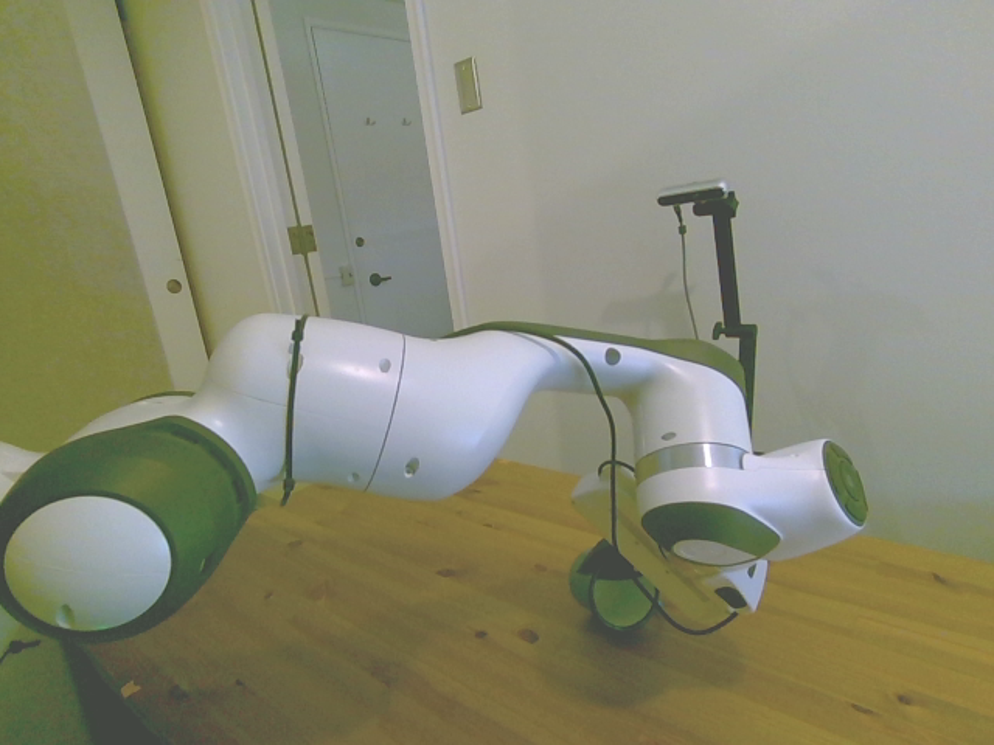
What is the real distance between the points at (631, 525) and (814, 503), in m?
0.201
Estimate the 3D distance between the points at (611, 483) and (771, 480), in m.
0.174
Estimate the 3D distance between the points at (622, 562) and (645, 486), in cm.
24.9
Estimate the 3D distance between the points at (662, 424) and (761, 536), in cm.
10.8
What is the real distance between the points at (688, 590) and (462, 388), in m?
0.387
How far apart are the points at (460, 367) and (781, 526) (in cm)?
27.5
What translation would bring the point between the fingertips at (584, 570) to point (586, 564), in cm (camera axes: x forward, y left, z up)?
-2.9, 0.2, 1.6
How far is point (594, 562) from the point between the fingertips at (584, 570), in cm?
4.4
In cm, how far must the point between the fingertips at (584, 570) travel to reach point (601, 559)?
5.9
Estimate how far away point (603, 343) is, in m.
0.486
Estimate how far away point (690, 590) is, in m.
0.623
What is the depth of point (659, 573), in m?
0.634
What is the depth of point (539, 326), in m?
0.466
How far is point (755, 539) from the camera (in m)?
0.455
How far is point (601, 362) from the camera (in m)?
0.482
